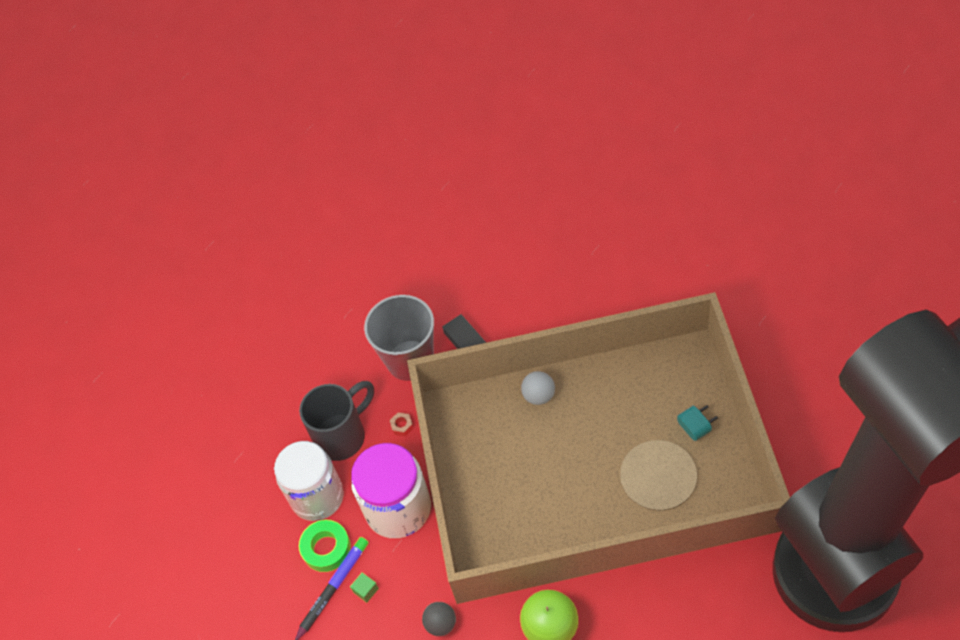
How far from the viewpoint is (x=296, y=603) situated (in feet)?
4.82

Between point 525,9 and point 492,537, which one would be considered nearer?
point 492,537

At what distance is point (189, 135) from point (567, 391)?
749mm

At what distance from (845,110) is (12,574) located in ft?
4.28

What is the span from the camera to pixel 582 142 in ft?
5.93

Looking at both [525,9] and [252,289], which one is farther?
[525,9]

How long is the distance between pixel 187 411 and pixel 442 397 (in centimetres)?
34.3

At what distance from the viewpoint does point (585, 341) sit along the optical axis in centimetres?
157.6

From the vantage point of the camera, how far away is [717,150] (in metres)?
1.77

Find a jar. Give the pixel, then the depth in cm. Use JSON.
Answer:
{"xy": [391, 490], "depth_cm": 142.0}

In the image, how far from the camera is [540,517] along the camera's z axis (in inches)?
58.76

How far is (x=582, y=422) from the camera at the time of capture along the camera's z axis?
1.56m

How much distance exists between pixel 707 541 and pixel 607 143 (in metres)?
0.64

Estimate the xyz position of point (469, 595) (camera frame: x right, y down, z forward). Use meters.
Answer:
(-0.012, 0.322, 1.432)

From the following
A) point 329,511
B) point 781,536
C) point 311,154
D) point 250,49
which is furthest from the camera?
point 250,49

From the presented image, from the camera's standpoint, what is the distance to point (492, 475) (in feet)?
5.02

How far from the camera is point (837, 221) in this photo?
1683mm

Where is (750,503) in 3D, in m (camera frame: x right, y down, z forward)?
(0.326, 0.221, 1.473)
